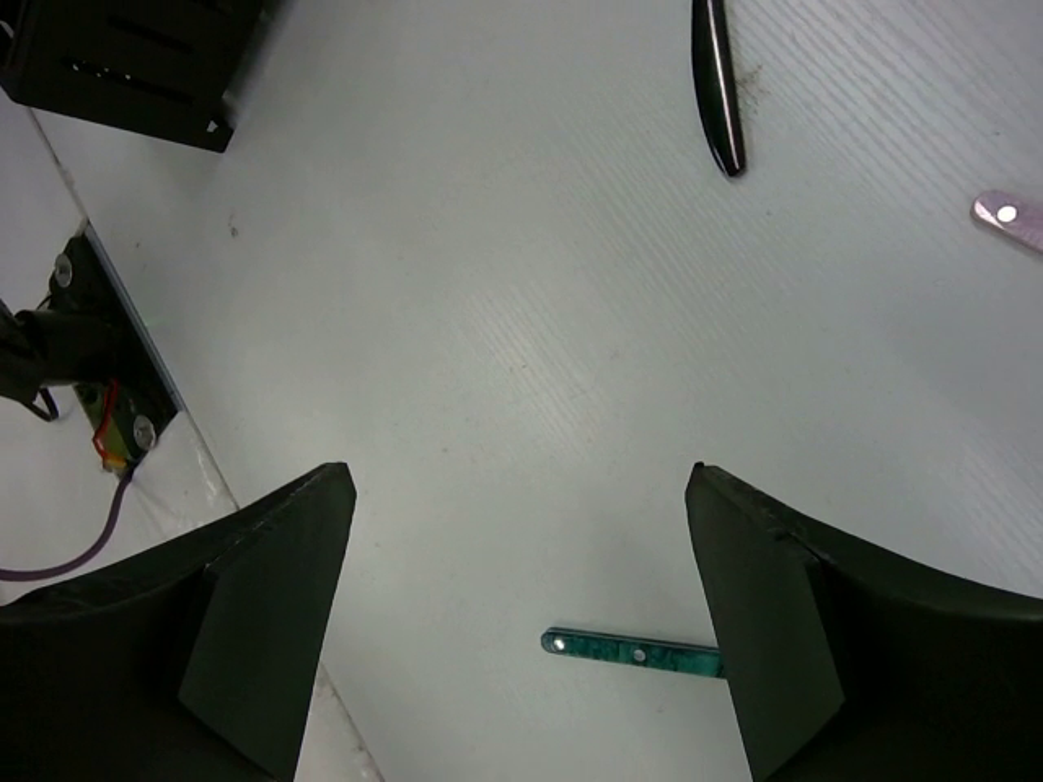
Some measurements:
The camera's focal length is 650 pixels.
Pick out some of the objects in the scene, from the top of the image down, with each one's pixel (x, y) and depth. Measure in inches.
1. black knife handle: [712, 70]; 11.1 in
2. pink knife handle: [1017, 217]; 9.3 in
3. green knife handle: [698, 660]; 12.3 in

